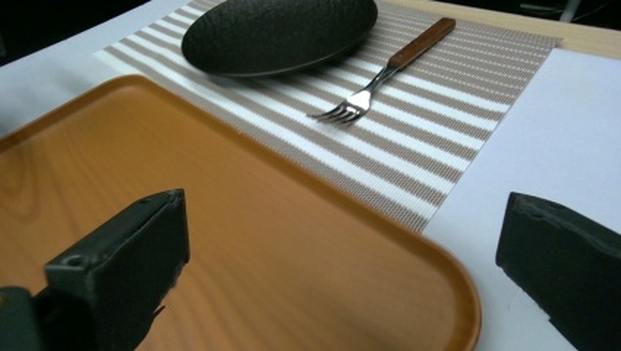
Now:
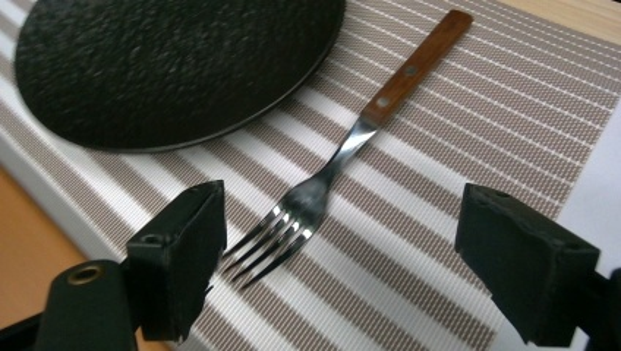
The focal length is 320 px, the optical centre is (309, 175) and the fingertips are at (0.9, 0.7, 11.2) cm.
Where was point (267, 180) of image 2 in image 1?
[329, 96]
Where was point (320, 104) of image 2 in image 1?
[359, 64]
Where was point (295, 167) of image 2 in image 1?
[346, 90]
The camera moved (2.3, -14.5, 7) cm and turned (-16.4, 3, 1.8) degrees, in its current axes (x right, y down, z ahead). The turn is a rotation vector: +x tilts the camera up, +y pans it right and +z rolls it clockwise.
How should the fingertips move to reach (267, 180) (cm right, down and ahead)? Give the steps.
Match in image 1: (329, 96)
Lens distortion: small
Corrected for the turn = (329, 96) rotated by (16.4, -3, -1.8) degrees = (309, -12)
Disparity in y = -12 - 180 = -192 px
Pixels from centre = -12 - 175 = -187 px
Depth = (focal length * move down - pixels from centre * move ahead) / disparity = (320 * (-14.5) - (-187) * 7) / (-192) = (-4640 - (-1309)) / (-192) = -3331 / (-192) = 17.3 cm
Right of the camera = (x - centre x) * depth / focal length = (267 - 309) * 17.3 / 320 = -2.3 cm
Down from the camera = (y - centre y) * depth / focal length = (180 - 175) * 17.3 / 320 = 0.3 cm
From the fingertips = (right, down, depth) - fingertips = (-2.3, 0.3, 17.3) - (0.9, 0.7, 11.2) = (-3.2, -0.4, 6.1) cm
Would the fingertips close on that exact spot? no
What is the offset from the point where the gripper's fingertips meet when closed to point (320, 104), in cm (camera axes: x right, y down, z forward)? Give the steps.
Match in image 1: (359, 64)
Lens distortion: small
Corrected for the turn = (359, 64) rotated by (16.4, -3, -1.8) degrees = (343, -54)
Disparity in y = -54 - 104 = -158 px
Pixels from centre = -54 - 175 = -229 px
Depth = (focal length * move down - pixels from centre * move ahead) / disparity = (320 * (-14.5) - (-229) * 7) / (-158) = (-4640 - (-1603)) / (-158) = -3037 / (-158) = 19.2 cm
Right of the camera = (x - centre x) * depth / focal length = (320 - 309) * 19.2 / 320 = 0.7 cm
Down from the camera = (y - centre y) * depth / focal length = (104 - 175) * 19.2 / 320 = -4.3 cm
From the fingertips = (right, down, depth) - fingertips = (0.7, -4.3, 19.2) - (0.9, 0.7, 11.2) = (-0.2, -5.0, 8.0) cm
Would the fingertips close on that exact spot? no
